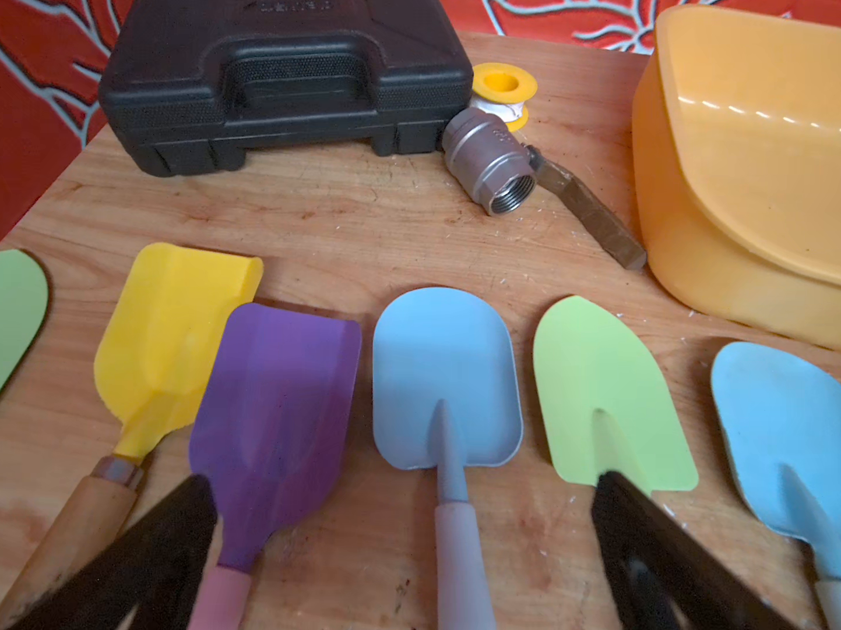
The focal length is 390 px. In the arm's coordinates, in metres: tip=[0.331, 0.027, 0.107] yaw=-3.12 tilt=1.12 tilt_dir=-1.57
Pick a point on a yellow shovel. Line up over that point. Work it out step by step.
Yellow shovel: pixel (186, 287)
Going straight down, the gripper lands at: (392, 533)
Offset right in the picture ≈ -0.112 m
Offset up in the picture ≈ 0.103 m
Picture right, in the arm's axes = (cos(yaw), sin(yaw)) = (cos(-3.12), sin(-3.12)) = (-1.000, -0.022)
Picture up, in the arm's axes = (-sin(yaw), cos(yaw)) = (0.022, -1.000)
Move = offset right * picture right + offset up * picture up = -0.112 * (-1.000, -0.022) + 0.103 * (0.022, -1.000) = (0.114, -0.101) m
New position = tip + move = (0.331, 0.027) + (0.114, -0.101) = (0.445, -0.074) m
Length of the move = sqrt(0.114^2 + (-0.101)^2) = 0.152 m
Lined up already (within 0.02 m)? 0.152 >= 0.02, so no
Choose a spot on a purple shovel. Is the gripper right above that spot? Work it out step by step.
Purple shovel: pixel (272, 418)
Going straight down, the gripper lands at: (392, 533)
Offset right in the picture ≈ -0.055 m
Offset up in the picture ≈ 0.040 m
Picture right, in the arm's axes = (cos(yaw), sin(yaw)) = (cos(-3.12), sin(-3.12)) = (-1.000, -0.022)
Picture up, in the arm's axes = (-sin(yaw), cos(yaw)) = (0.022, -1.000)
Move = offset right * picture right + offset up * picture up = -0.055 * (-1.000, -0.022) + 0.040 * (0.022, -1.000) = (0.056, -0.039) m
New position = tip + move = (0.331, 0.027) + (0.056, -0.039) = (0.387, -0.012) m
Length of the move = sqrt(0.056^2 + (-0.039)^2) = 0.068 m
Lined up (within 0.02 m)? 0.068 >= 0.02, so no
